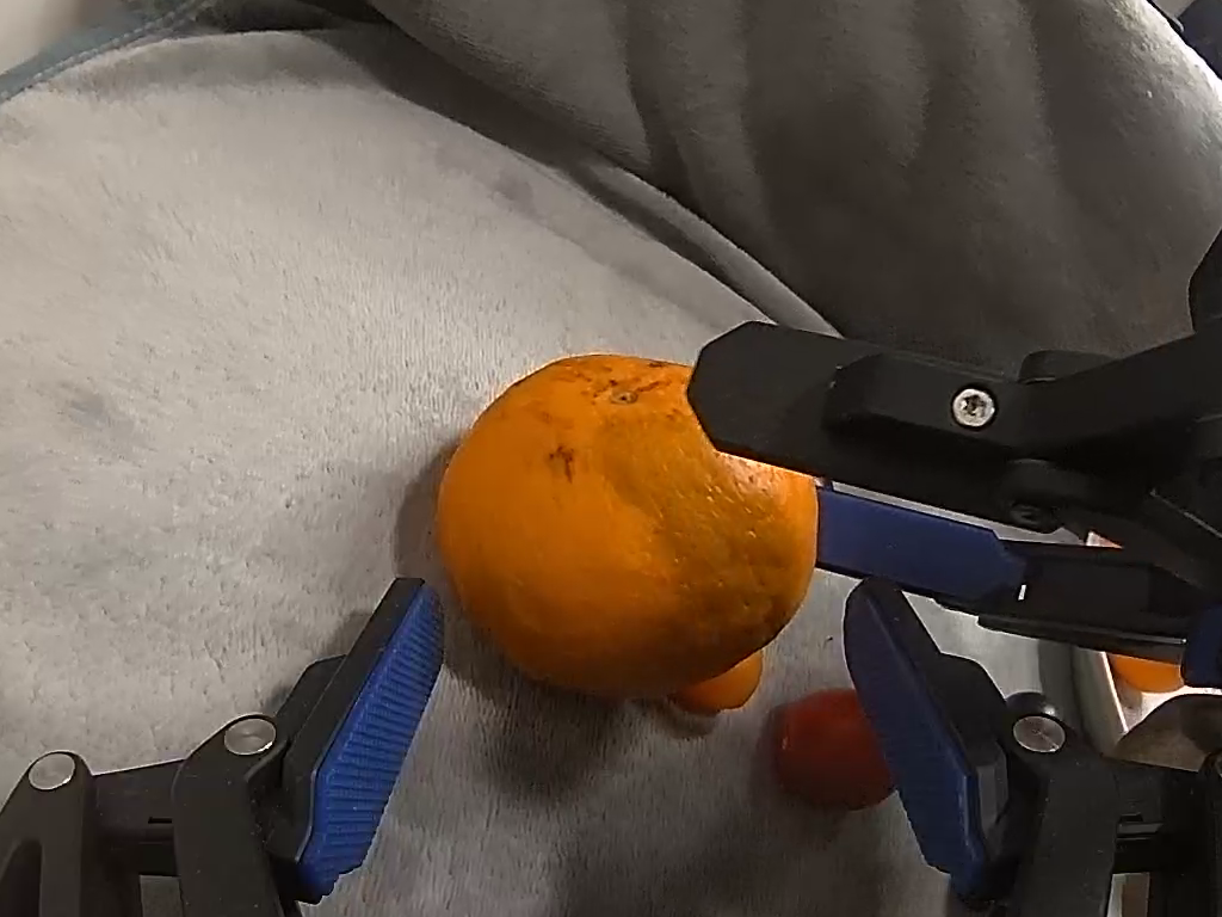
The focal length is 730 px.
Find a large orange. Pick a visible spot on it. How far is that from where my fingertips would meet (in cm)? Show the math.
Where the fingertips would meet: pixel (643, 588), depth ≈ 13.1 cm
Large orange: pixel (629, 560), depth ≈ 10.9 cm
Ahead = object depth − fingertip depth = 10.9 − 13.1 = -2.2 cm
Right of the fingertips ≈ -0.2 cm
Down from the fingertips ≈ -1.0 cm
Distance = √(ahead² + right² + down²) = √((-2.2)² + (-0.2)² + (-1.0)²) = 2.4 cm
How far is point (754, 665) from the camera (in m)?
0.158
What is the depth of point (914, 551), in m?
0.154
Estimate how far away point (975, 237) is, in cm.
24.3
